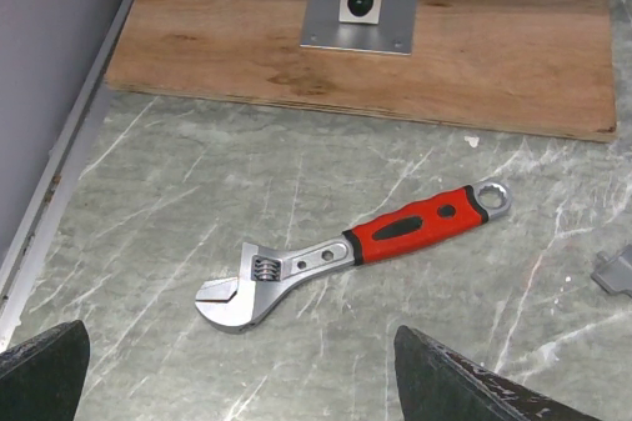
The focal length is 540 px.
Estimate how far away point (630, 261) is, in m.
0.392
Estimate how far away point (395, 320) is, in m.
0.396
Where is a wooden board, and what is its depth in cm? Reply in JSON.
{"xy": [506, 69], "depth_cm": 46.2}
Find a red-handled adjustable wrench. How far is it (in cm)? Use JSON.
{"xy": [237, 300], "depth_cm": 39.9}
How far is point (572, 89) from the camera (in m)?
0.448
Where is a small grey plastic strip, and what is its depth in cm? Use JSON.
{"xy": [631, 272], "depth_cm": 38.9}
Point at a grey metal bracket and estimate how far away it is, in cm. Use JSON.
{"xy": [385, 38], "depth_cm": 48.2}
